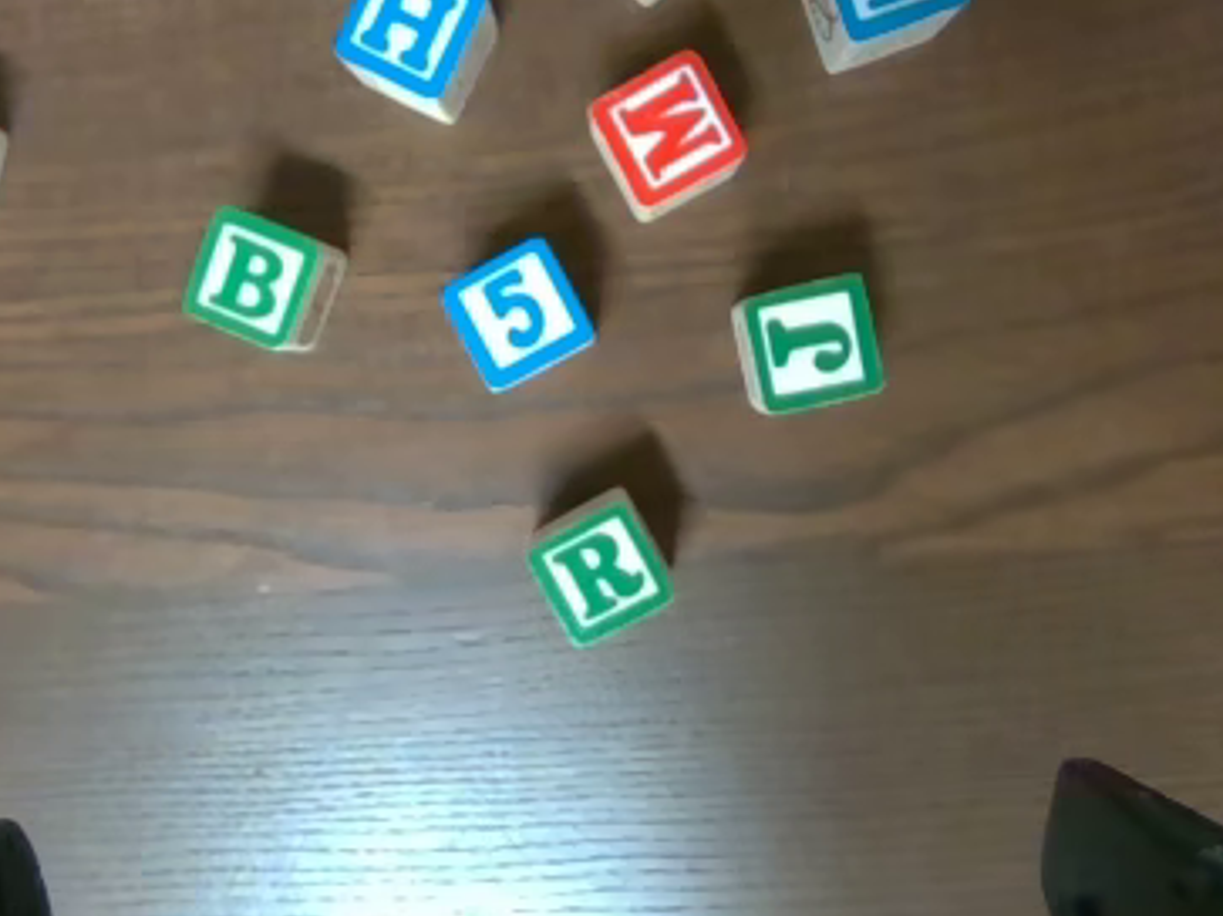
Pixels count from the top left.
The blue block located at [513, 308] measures 31 millimeters across.
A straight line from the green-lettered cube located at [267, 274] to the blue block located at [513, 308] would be 65 millimeters long.
